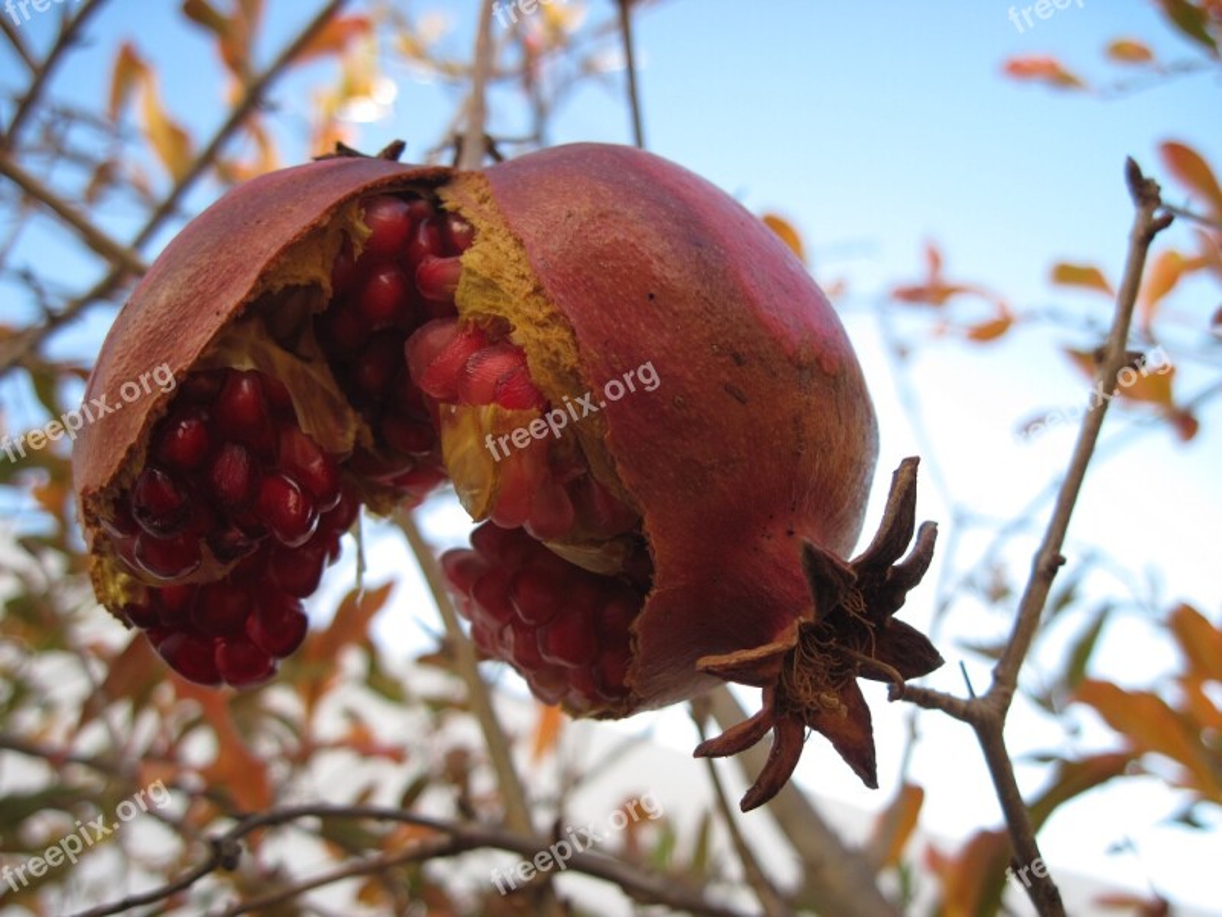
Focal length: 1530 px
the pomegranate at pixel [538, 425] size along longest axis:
10.0 cm
